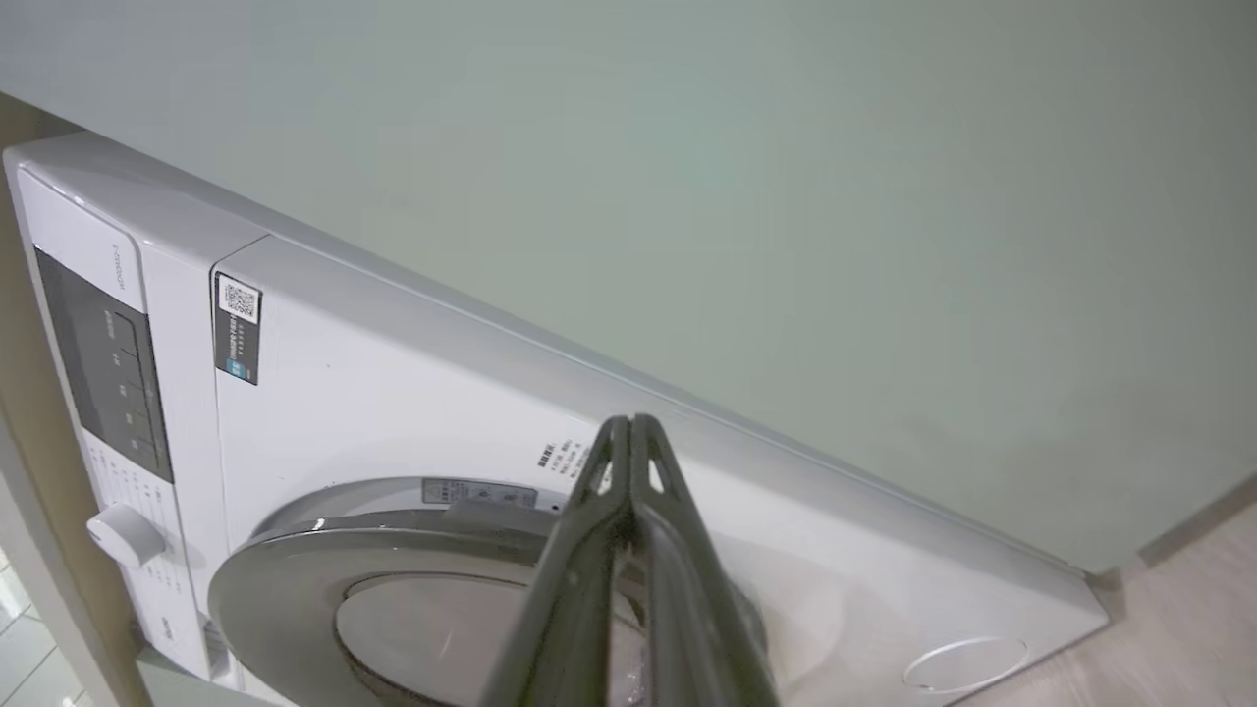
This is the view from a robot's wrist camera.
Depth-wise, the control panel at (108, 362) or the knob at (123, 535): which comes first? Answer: the control panel
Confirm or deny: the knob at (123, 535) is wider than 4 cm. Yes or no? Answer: yes
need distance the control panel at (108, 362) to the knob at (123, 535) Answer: 0.182 m
